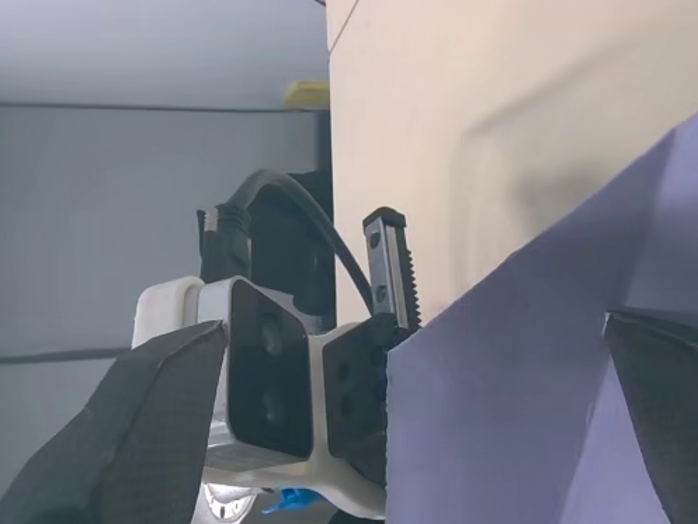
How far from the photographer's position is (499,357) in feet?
0.359

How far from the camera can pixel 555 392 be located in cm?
10.5

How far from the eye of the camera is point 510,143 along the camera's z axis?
0.212 m

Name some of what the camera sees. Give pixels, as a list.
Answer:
- paper [618,409]

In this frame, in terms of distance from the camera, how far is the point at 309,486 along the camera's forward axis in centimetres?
16.3

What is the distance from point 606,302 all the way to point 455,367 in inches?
1.36

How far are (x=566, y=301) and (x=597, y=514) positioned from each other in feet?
0.138

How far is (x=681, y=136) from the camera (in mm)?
89

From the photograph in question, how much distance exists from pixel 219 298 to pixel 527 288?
0.072 meters

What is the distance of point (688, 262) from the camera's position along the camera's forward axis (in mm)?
89

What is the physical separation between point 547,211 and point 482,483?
107mm

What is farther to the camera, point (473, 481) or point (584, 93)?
point (584, 93)

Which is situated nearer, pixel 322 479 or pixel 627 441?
pixel 627 441

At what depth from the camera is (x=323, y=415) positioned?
16.2cm

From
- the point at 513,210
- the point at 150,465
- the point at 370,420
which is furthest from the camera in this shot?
the point at 513,210

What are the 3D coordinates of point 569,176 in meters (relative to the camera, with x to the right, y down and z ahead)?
(0.072, -0.028, 0.175)

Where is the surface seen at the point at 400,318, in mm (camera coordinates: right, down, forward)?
(16, 17, 169)

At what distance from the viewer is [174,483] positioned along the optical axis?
0.247 feet
